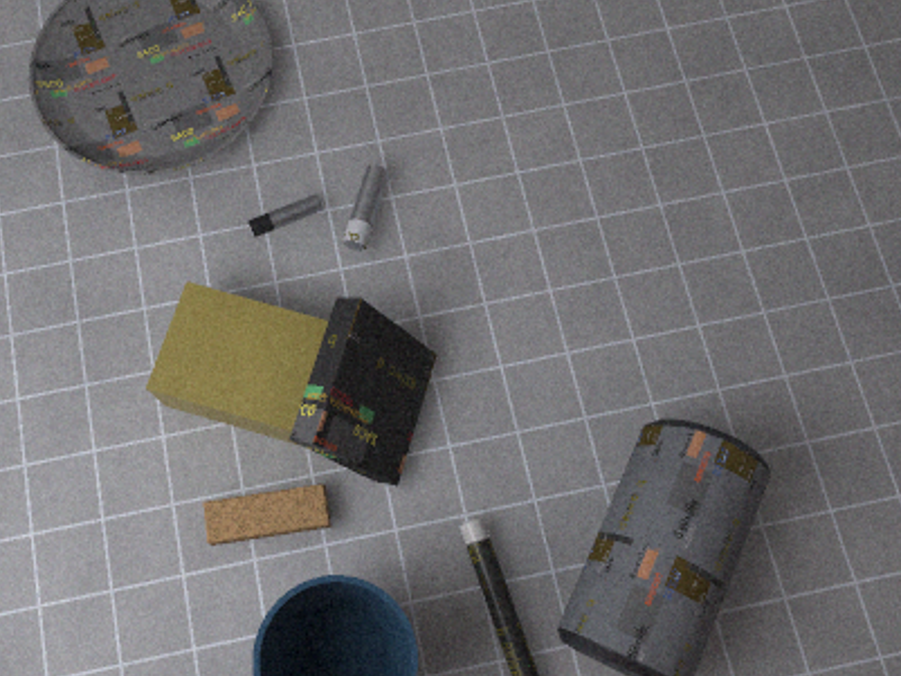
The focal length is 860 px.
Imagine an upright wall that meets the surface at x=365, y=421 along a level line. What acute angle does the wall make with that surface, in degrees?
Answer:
Around 36°.
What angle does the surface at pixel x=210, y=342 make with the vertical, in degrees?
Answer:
Around 90°.
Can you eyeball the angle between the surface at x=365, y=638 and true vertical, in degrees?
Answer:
Around 90°.
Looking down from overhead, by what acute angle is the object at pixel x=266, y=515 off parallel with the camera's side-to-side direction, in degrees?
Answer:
Around 10°.
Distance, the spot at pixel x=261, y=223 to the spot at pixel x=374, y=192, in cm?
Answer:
Around 6.8 centimeters.
